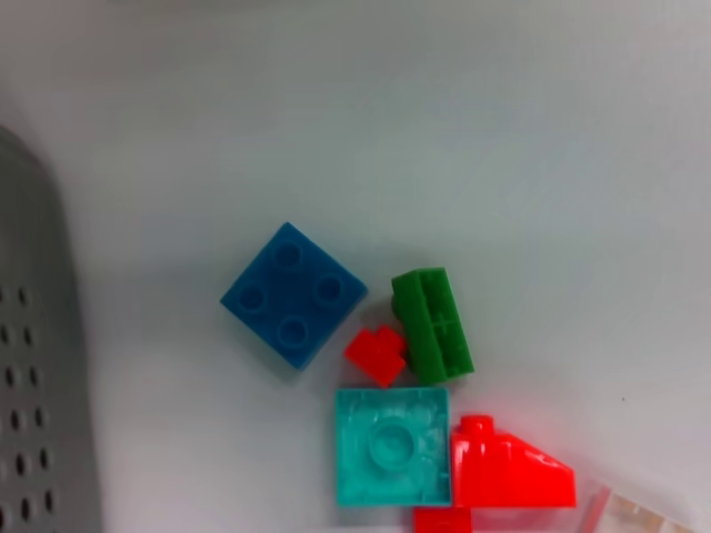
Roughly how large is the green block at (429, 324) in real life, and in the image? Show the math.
Actual size ≈ 3.0 cm
Edges: (413, 271), (446, 380)
Size in the image = √((446 − 413)² + (380 − 271)²) = 114 px
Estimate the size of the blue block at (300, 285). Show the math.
Actual size ≈ 3.0 cm
Edges: (260, 336), (327, 254)
Size in the image = √((327 − 260)² + (336 − 254)²) = 106 px
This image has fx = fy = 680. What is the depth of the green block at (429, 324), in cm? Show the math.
Distance = focal length × actual size / size in the image = 680 × 3.0 / 114 = 17.9 cm
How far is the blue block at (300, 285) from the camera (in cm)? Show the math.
Distance = focal length × actual size / size in the image = 680 × 3.0 / 106 = 19.2 cm
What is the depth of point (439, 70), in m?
0.206
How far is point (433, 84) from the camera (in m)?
0.206
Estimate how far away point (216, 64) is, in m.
0.213
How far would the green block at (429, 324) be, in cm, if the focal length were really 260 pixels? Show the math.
Distance = focal length × actual size / size in the image = 260 × 3.0 / 114 = 6.8 cm
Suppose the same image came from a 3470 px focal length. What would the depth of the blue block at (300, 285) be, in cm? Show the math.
Distance = focal length × actual size / size in the image = 3470 × 3.0 / 106 = 98.2 cm
